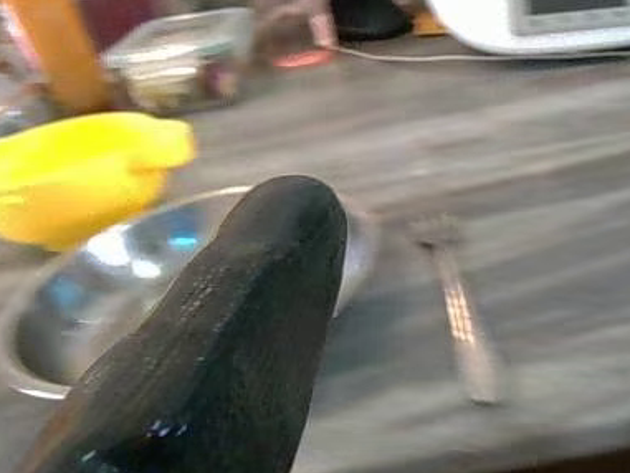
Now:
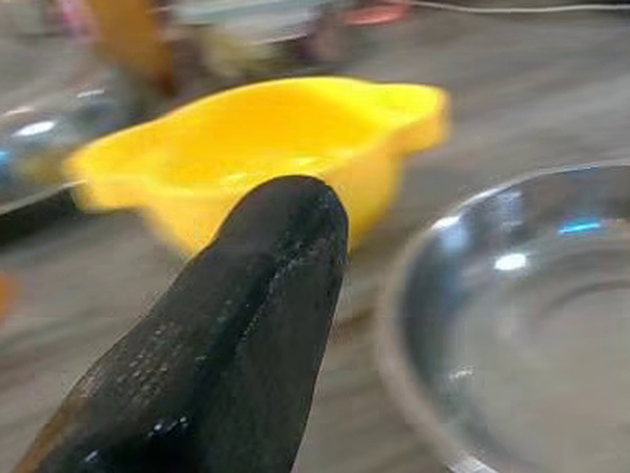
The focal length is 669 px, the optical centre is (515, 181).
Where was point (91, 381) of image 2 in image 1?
on the gripper
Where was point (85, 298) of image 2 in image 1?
out of view
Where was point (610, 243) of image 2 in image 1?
hidden
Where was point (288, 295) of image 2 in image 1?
on the gripper
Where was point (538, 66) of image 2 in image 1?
[377, 107]
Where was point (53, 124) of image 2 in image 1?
out of view
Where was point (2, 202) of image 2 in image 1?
out of view
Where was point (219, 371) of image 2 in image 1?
on the gripper
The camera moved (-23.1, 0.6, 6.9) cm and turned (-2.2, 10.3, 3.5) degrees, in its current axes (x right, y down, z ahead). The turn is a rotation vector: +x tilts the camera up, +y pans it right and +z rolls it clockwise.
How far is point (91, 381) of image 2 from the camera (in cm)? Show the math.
In image 1: it moves with the camera, so can't triangulate
Depth by eye: about 6.0 cm
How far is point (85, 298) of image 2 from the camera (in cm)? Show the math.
In image 1: out of view, so can't triangulate
Depth by eye: about 25.9 cm
